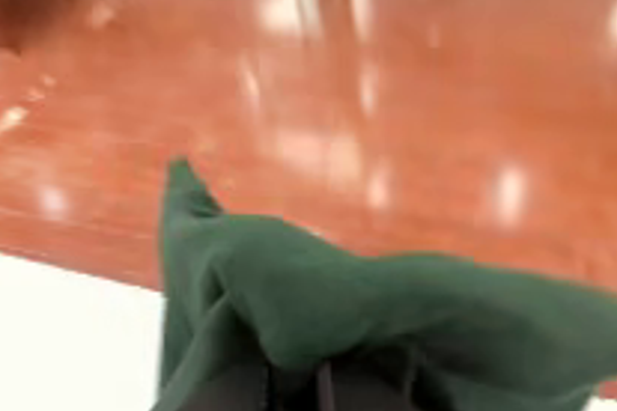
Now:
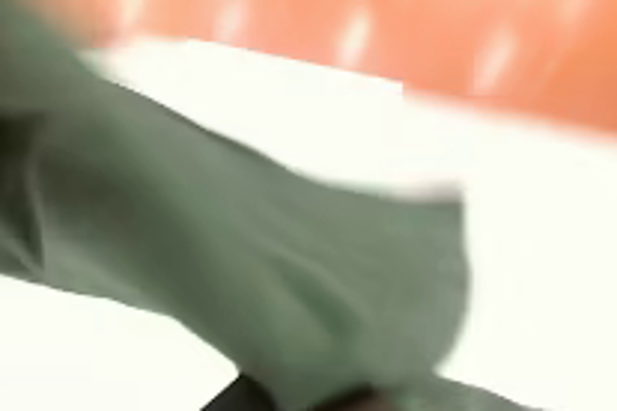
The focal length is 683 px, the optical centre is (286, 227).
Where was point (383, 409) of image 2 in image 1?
on the gripper
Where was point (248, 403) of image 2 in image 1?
on the gripper
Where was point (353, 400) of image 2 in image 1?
on the gripper
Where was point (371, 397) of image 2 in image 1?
on the gripper
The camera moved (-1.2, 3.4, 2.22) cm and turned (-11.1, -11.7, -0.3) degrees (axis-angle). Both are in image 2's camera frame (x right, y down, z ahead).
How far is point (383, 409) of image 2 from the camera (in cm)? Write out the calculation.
Same point in image 1: it moves with the camera, so can't triangulate
Estimated depth ≈ 14.4 cm
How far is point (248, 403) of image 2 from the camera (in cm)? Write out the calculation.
Same point in image 1: it moves with the camera, so can't triangulate
Estimated depth ≈ 14.7 cm
